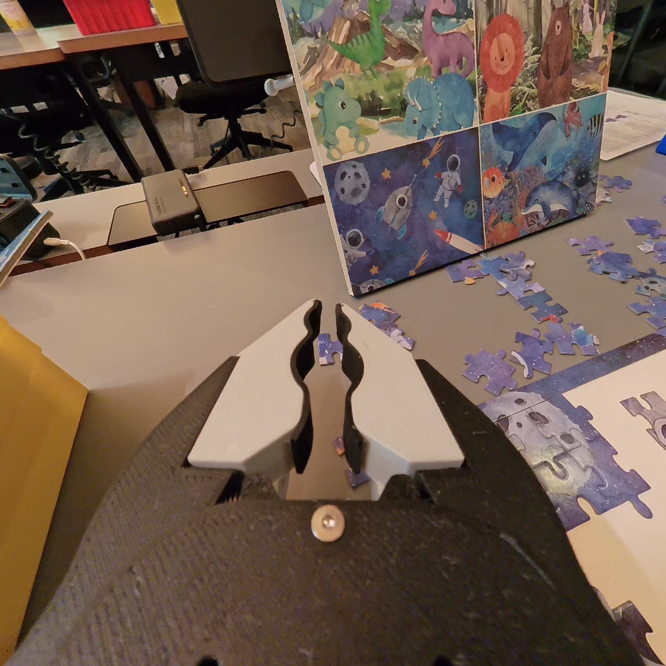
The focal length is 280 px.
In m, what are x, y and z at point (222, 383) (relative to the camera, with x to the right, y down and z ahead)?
(-0.034, 0.015, 0.085)

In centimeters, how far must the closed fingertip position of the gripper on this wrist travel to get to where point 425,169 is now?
17.9

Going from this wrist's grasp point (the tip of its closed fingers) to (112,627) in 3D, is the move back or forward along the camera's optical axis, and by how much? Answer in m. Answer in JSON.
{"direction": "back", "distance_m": 0.114}

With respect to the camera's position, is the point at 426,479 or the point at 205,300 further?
the point at 205,300

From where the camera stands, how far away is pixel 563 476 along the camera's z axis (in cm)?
16.9

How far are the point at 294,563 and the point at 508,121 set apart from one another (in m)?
0.354

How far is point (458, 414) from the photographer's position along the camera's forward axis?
0.249 ft

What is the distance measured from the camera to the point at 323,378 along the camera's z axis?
0.220m

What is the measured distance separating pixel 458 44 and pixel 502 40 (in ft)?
0.143

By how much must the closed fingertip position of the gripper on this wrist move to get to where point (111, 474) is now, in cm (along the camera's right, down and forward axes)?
(-14.8, 10.9, 3.4)

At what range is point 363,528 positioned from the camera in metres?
0.049

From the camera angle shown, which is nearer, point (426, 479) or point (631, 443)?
point (426, 479)

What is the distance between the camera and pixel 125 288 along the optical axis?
0.972ft

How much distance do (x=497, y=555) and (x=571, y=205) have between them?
39.1 centimetres

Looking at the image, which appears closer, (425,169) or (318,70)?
(318,70)

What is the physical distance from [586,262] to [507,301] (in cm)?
10.4

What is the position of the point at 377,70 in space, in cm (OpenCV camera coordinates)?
(3.4, -19.9, 21.2)

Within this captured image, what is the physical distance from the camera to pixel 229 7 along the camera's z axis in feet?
0.616

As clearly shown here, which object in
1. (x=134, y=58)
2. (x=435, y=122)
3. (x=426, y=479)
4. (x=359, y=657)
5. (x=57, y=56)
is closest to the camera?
(x=359, y=657)

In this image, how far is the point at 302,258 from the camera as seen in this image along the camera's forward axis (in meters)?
0.310

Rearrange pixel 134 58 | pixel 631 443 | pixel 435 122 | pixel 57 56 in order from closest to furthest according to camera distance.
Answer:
pixel 631 443 < pixel 435 122 < pixel 57 56 < pixel 134 58

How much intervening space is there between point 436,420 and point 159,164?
2847 mm

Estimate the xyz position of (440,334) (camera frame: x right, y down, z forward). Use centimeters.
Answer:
(9.1, 0.2, 23.8)

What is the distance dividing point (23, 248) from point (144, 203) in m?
0.160

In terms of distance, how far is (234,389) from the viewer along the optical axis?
0.083m

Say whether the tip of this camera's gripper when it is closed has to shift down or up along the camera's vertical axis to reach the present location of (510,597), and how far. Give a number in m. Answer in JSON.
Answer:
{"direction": "down", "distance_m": 0.054}

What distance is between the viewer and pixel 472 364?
0.218 meters
